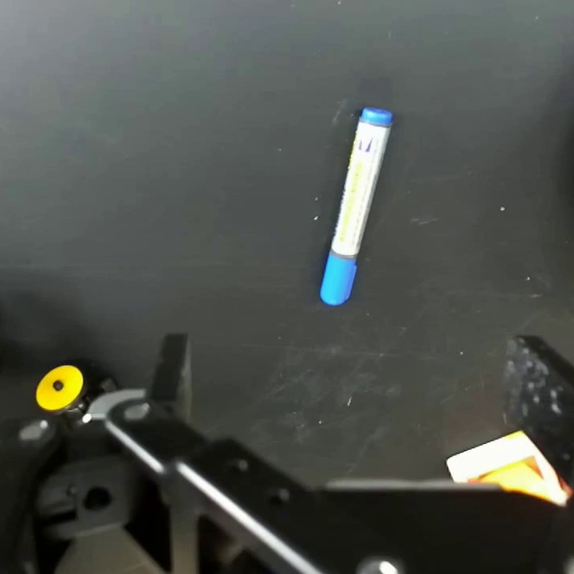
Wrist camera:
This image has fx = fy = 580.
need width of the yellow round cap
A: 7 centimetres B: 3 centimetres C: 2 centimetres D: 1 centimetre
B
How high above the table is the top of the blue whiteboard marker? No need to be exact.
2 centimetres
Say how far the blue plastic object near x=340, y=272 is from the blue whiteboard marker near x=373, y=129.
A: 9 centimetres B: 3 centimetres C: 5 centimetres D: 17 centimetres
A
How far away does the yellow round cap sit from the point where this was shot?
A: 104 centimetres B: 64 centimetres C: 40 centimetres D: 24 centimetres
C
